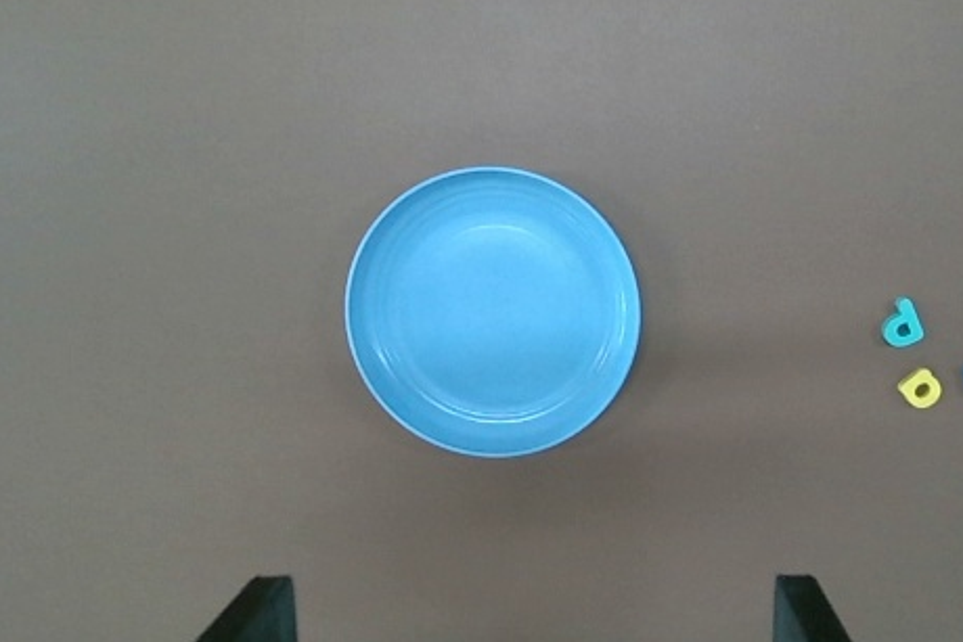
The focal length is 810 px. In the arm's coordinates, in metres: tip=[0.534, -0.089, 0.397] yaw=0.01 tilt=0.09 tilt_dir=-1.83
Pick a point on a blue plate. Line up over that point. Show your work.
Blue plate: at (490, 297)
Where the gripper would land: (587, 278)
Gap right in the image ≈ -0.066 m
Gap up in the image ≈ -0.013 m
Image right, in the arm's axes = (cos(yaw), sin(yaw)) = (cos(0.01), sin(0.01)) = (1.000, 0.010)
Image up, in the arm's axes = (-sin(yaw), cos(yaw)) = (-0.010, 1.000)
Move = gap right · image right + gap up · image up = -0.066 · (1.000, 0.010) + (-0.013) · (-0.010, 1.000) = (-0.066, -0.014) m
New position = tip + move = (0.534, -0.089) + (-0.066, -0.014) = (0.468, -0.103) m
Length of the move = √((-0.066)² + (-0.014)²) = 0.067 m
Lined up before moving (within 0.02 m)? 0.067 ≥ 0.02, so no
